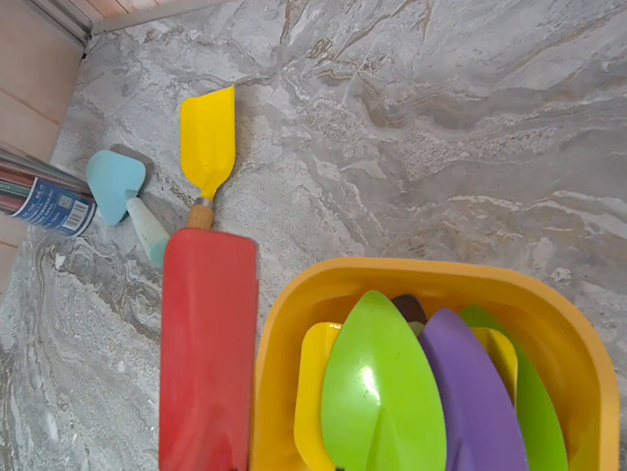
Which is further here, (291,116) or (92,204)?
(92,204)

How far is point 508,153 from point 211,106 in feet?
0.84

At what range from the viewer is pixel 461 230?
262mm

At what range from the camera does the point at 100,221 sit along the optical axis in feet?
1.44

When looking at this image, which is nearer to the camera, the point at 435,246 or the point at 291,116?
the point at 435,246

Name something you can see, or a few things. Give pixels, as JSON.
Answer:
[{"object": "red blade", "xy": [208, 352]}]

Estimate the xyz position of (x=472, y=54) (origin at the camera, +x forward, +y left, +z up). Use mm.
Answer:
(297, -111, 118)

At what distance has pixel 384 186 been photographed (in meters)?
0.30

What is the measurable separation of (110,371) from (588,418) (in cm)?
37.7

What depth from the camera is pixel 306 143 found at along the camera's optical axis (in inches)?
13.41

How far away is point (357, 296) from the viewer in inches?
9.55

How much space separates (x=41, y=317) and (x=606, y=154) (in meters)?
0.55

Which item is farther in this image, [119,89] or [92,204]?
[119,89]

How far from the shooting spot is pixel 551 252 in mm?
236

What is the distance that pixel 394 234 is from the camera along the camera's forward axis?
0.28 metres

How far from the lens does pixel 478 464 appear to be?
17.4 cm

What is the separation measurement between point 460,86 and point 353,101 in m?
0.08

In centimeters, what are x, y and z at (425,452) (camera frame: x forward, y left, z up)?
(18.6, -5.4, -9.9)
